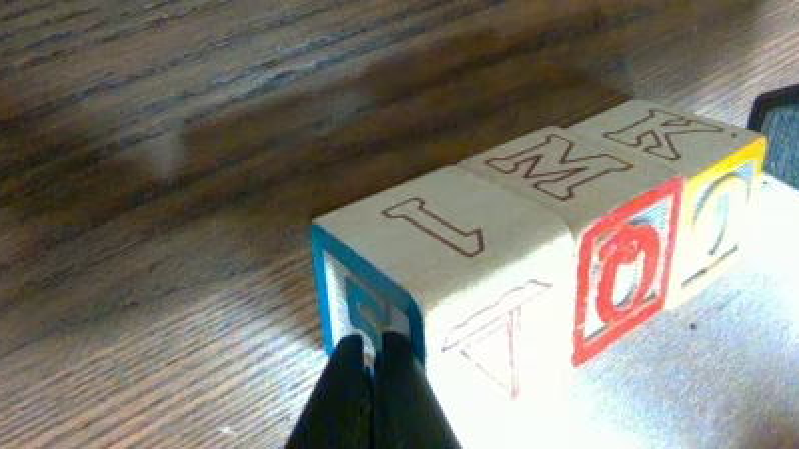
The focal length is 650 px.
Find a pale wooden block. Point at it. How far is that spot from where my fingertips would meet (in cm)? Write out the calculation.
Where the fingertips would meet: pixel (371, 368), depth ≈ 9.5 cm
Pale wooden block: pixel (579, 177), depth ≈ 12.0 cm
Forward = object depth − fingertip depth = 12.0 − 9.5 = 2.5 cm
Right of the fingertips ≈ 3.8 cm
Down from the fingertips ≈ -2.6 cm
Total distance = √(forward² + right² + down²) = √(2.5² + 3.8² + (-2.6)²) = 5.2 cm
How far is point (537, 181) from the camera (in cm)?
11.9
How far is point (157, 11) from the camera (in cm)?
8.4
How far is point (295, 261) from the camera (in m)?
0.11
